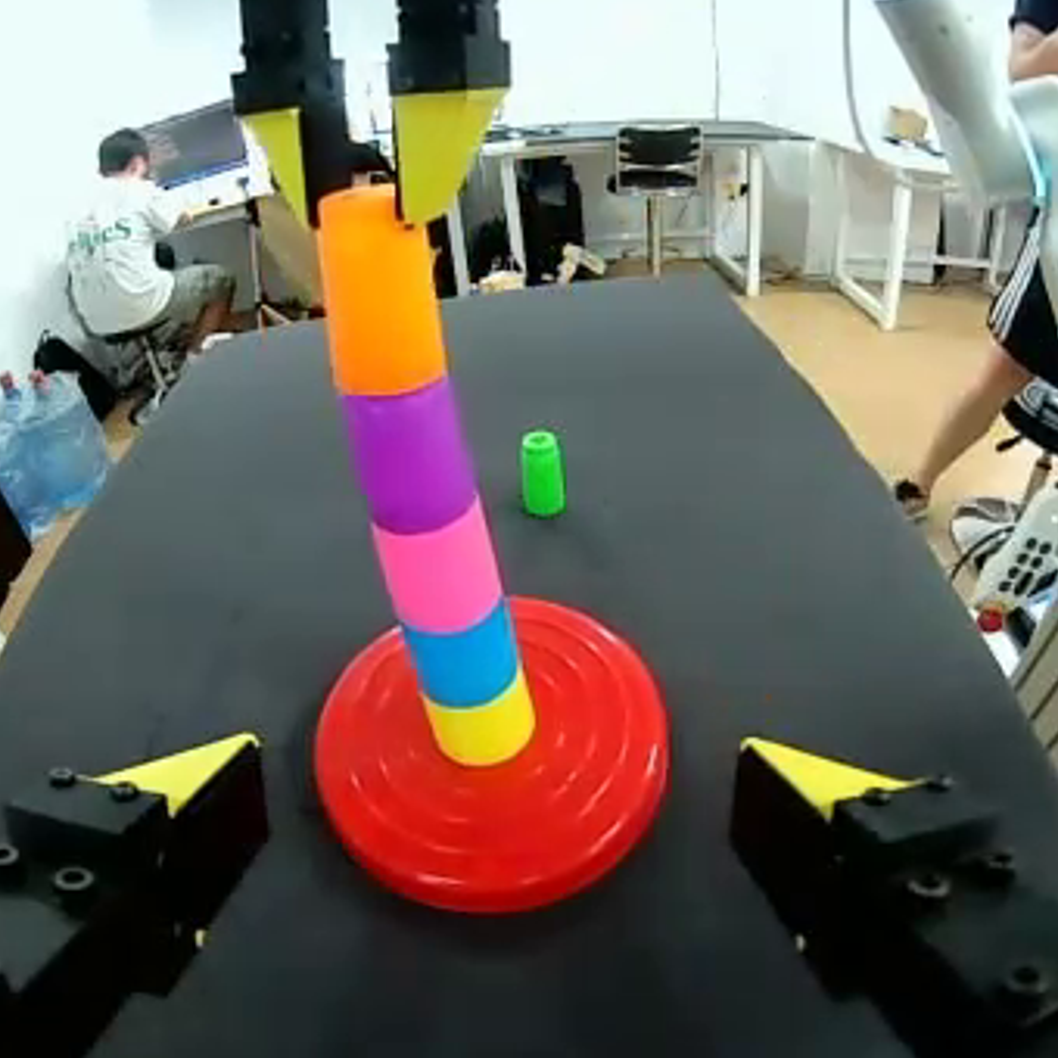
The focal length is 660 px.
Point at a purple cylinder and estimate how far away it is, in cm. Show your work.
Position in the image: (409, 446)
Edge pixels: (355, 470), (465, 448)
Apparent size = √((465 − 355)² + (470 − 448)²) = 112 px
Real size ≈ 3.4 cm
Distance = focal length × real size ÷ apparent size = 660 × 3.4 ÷ 112 = 20.0 cm
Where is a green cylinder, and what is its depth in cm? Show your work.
Position in the image: (539, 446)
Edge pixels: (538, 430), (546, 514)
Apparent size = √((546 − 538)² + (514 − 430)²) = 84 px
Real size ≈ 5.7 cm
Distance = focal length × real size ÷ apparent size = 660 × 5.7 ÷ 84 = 44.8 cm
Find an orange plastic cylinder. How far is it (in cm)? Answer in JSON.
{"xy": [387, 353], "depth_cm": 17.2}
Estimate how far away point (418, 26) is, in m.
0.116
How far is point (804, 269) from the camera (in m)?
2.819
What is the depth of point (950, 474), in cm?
144.1
